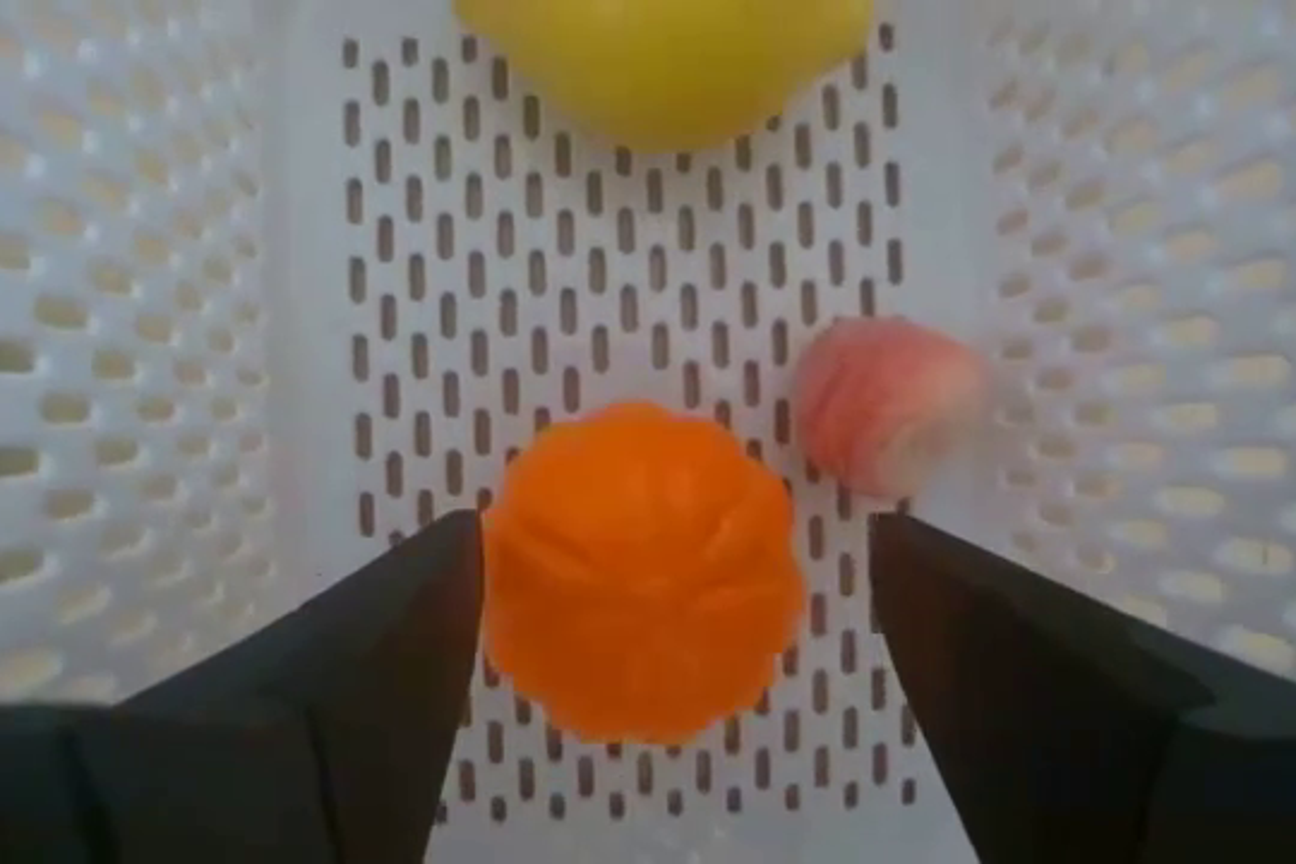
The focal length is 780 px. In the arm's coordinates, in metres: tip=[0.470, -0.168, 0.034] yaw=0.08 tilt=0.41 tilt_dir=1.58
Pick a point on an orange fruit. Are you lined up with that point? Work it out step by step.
Orange fruit: at (642, 567)
Where the gripper would land: (660, 559)
Gap right in the picture ≈ -0.002 m
Gap up in the picture ≈ -0.001 m
Picture right, in the arm's axes = (cos(yaw), sin(yaw)) = (cos(0.08), sin(0.08)) = (0.997, 0.080)
Picture up, in the arm's axes = (-sin(yaw), cos(yaw)) = (-0.080, 0.997)
Move = gap right × picture right + gap up × picture up = -0.002 × (0.997, 0.080) + (-0.001) × (-0.080, 0.997) = (-0.002, -0.001) m
Target = tip + move = (0.470, -0.168) + (-0.002, -0.001) = (0.468, -0.169) m
Distance to move = √((-0.002)² + (-0.001)²) = 0.002 m
Lined up (within 0.02 m)? 0.002 < 0.02, so yes
